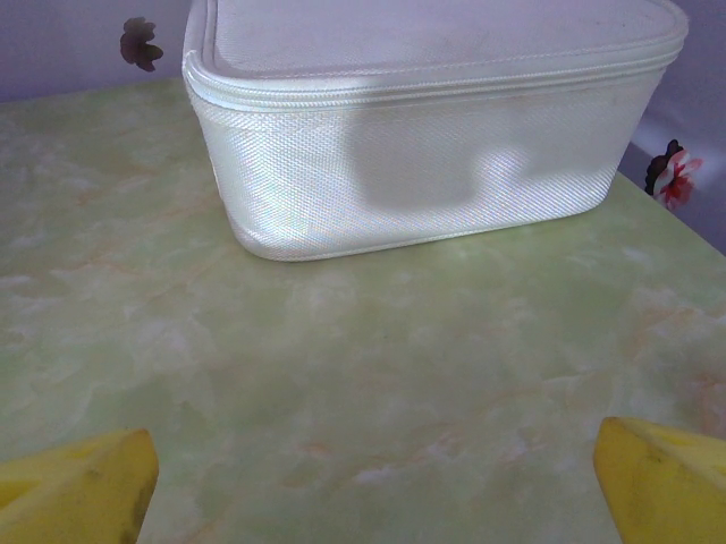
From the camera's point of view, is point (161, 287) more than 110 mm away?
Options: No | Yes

Yes

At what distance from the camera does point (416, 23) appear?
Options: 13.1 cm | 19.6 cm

19.6 cm

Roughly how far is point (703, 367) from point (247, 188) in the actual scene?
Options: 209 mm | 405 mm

209 mm

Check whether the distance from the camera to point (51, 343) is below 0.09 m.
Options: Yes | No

No

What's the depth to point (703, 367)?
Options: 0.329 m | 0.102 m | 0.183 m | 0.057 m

0.183 m

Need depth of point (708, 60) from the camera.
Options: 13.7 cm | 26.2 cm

26.2 cm

